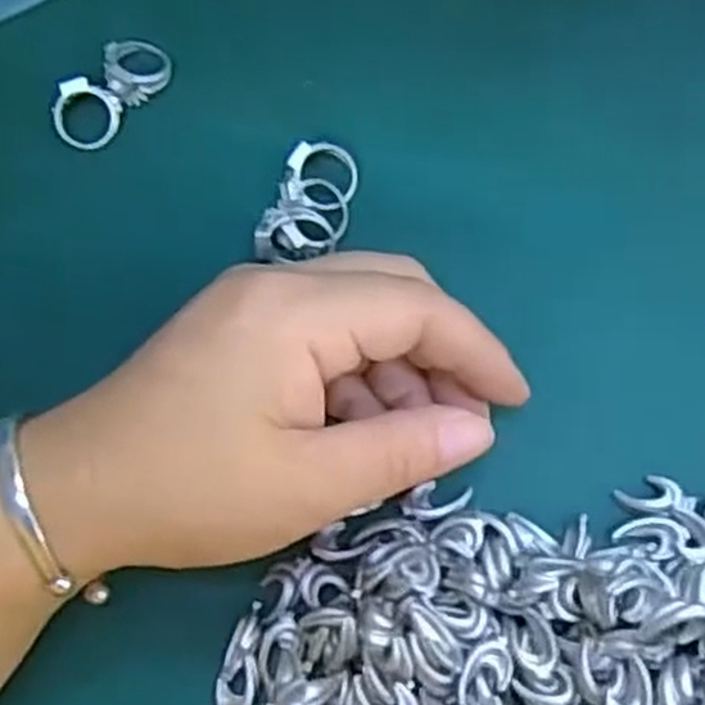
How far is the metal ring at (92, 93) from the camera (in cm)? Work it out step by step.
Opposite edges: (84, 76), (84, 152)
True size ≈ 2.4 cm
Apparent size = 152 - 76 = 76 px
Focal length ≈ 950 px
Depth = focal length · true size / apparent size = 950 · 2.4 / 76 = 30.0 cm
